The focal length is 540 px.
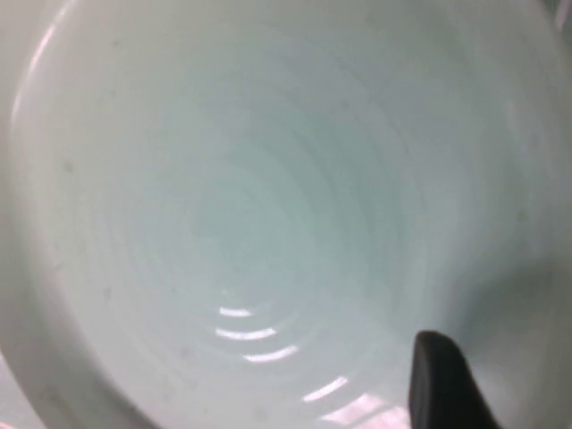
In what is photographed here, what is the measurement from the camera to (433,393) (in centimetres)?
8.7

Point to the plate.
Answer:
[268, 197]

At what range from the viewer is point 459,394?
0.285 ft

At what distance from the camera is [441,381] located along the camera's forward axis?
0.090 meters
